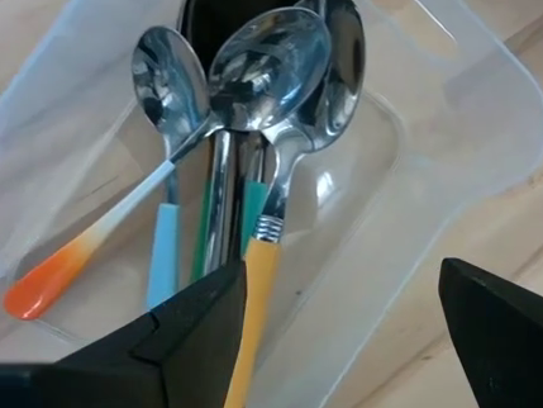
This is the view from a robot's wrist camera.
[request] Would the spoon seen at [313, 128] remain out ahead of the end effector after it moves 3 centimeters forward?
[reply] Yes
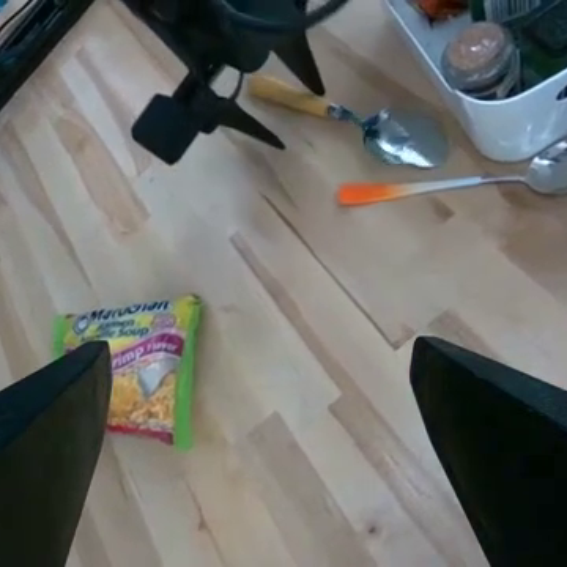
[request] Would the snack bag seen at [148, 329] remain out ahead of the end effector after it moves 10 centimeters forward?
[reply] Yes
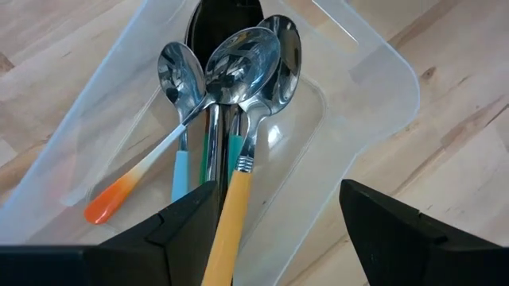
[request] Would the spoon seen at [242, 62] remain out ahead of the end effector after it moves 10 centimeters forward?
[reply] No
